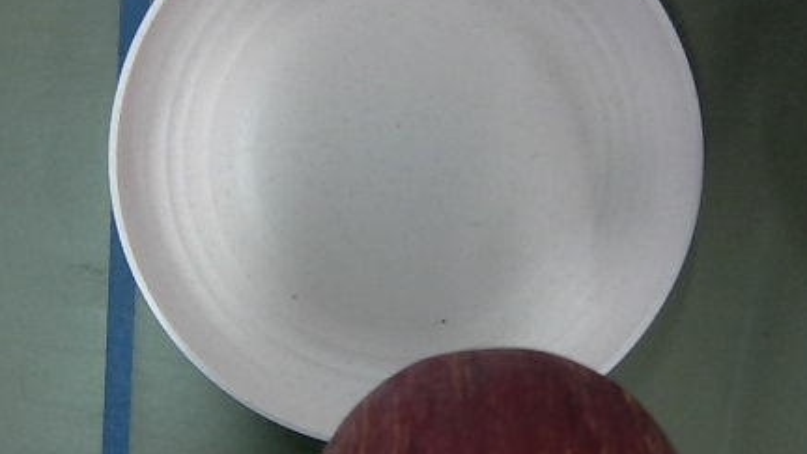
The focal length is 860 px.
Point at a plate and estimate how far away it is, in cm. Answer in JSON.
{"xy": [408, 116], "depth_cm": 31.3}
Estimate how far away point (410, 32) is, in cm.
30.8
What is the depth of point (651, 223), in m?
0.31
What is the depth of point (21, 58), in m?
0.31
